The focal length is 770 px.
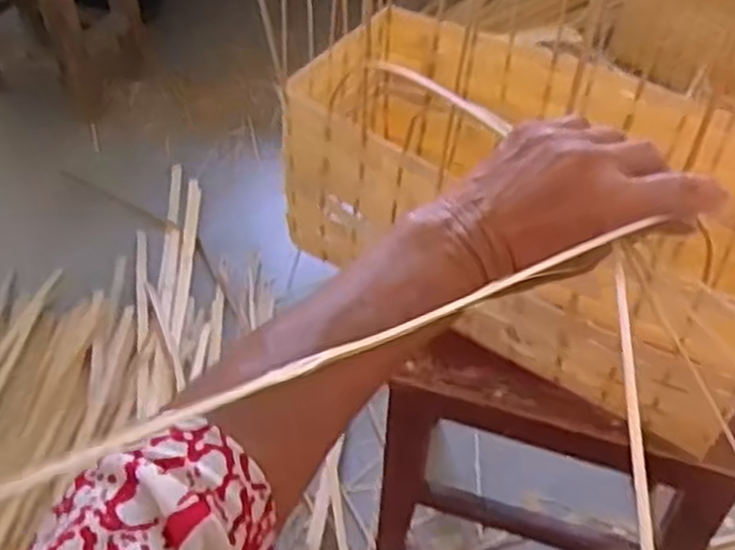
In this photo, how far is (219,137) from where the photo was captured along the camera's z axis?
1494 millimetres

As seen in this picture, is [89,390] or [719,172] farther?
[89,390]

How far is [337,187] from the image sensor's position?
27.13 inches

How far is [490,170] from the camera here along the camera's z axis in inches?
15.39

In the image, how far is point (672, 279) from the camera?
0.52 metres

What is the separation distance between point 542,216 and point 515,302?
249 millimetres

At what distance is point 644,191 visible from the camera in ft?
1.21

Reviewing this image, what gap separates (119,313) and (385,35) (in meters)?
0.64

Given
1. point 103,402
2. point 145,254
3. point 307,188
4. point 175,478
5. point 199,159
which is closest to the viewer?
point 175,478

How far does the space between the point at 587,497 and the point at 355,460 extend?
0.30m

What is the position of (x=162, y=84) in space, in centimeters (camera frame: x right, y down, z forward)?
(-46.4, -43.2, 172.7)

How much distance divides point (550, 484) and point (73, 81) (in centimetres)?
112.6

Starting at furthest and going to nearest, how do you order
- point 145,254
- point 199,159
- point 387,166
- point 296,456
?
point 199,159
point 145,254
point 387,166
point 296,456

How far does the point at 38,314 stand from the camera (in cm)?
118.8

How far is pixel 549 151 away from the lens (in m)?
0.38

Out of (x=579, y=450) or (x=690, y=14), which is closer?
(x=579, y=450)

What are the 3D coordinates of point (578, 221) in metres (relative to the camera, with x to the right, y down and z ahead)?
(0.101, -0.026, 0.370)

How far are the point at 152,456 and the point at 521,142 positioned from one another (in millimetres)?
231

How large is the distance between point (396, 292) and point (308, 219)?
1.337ft

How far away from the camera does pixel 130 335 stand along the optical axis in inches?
44.86

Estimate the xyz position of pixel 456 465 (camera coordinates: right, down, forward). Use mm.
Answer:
(118, 251, 1043)

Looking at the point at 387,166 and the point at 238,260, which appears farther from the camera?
the point at 238,260

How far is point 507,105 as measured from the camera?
75.9cm
